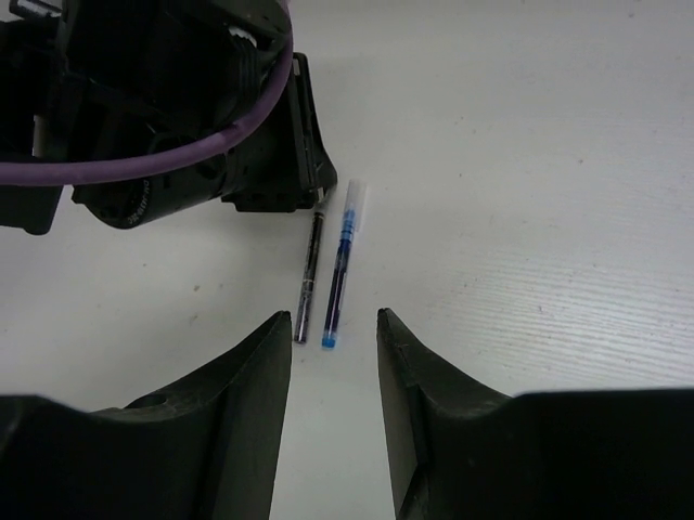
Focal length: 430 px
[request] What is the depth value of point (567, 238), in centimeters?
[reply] 29 cm.
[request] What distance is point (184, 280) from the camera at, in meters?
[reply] 0.38 m.
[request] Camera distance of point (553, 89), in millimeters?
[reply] 348 mm.
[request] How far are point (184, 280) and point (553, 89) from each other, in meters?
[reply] 0.35 m.
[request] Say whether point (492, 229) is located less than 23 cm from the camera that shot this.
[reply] No.
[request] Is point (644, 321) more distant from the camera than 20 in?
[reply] No.
